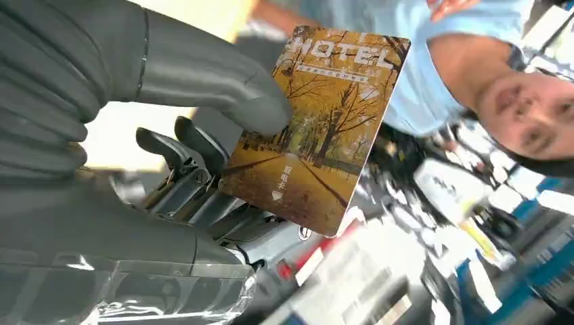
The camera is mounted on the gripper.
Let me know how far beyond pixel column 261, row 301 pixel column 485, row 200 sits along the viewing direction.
45.6 cm.
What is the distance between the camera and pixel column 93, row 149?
41.9 cm.
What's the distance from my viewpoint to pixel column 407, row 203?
185.0 cm.
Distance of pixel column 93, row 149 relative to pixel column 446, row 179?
170.1 cm.
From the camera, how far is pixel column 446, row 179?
164.3 cm.
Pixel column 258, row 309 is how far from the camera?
110.9 cm.
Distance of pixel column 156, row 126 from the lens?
47.9 cm.
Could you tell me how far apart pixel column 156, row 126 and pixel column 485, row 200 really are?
172.9 cm.
